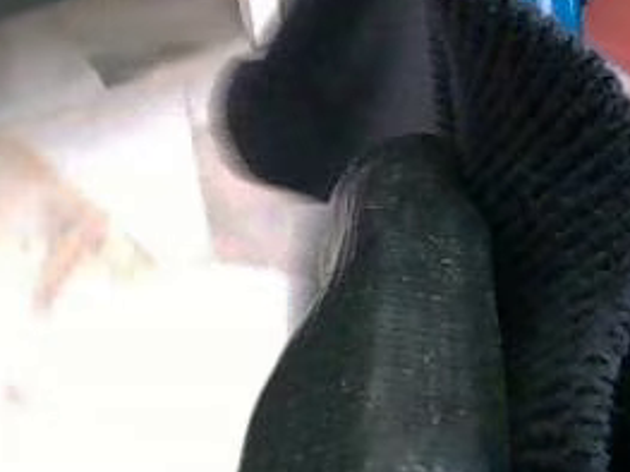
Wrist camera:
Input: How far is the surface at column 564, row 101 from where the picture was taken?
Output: 2.5 in
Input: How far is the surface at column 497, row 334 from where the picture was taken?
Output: 2.5 in
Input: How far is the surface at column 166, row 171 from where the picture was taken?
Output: 40.7 in
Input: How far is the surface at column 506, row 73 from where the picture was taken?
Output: 2.6 in
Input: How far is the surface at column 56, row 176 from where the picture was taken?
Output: 41.2 in
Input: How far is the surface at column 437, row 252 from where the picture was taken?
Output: 2.7 in
